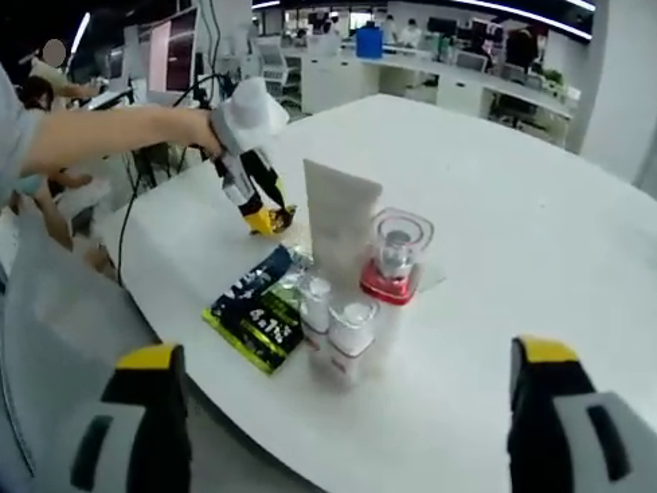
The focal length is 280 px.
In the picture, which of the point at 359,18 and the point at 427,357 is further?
the point at 359,18

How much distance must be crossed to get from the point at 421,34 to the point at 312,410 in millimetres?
5241

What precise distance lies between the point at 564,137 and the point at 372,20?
413.9 centimetres

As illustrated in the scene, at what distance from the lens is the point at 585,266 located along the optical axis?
33.1 cm

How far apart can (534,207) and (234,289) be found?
1.830 ft

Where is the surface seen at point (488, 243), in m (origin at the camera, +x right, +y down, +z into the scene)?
(0.245, 0.000, 0.386)

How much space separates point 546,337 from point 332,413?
26.4 cm

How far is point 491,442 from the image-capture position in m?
0.185

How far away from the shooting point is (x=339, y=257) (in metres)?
0.204

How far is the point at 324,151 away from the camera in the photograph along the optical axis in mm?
623

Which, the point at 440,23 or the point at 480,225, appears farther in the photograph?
the point at 440,23

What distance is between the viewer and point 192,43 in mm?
449

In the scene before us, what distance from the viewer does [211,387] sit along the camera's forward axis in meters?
0.241

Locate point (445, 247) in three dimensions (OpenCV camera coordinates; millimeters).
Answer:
(168, 4, 383)

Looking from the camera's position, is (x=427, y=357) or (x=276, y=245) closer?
(x=427, y=357)

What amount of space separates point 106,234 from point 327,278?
18.24 inches

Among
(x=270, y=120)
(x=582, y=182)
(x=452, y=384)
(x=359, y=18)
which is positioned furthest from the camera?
(x=359, y=18)

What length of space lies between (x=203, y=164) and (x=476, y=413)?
0.672 meters

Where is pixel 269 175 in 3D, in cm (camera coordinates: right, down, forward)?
(-8.6, -10.1, 39.1)

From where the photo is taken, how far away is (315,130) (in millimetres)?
720

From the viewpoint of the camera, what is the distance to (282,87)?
3019 millimetres

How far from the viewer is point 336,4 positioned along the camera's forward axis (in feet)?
12.830

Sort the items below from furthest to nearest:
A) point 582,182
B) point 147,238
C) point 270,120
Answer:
point 582,182, point 147,238, point 270,120
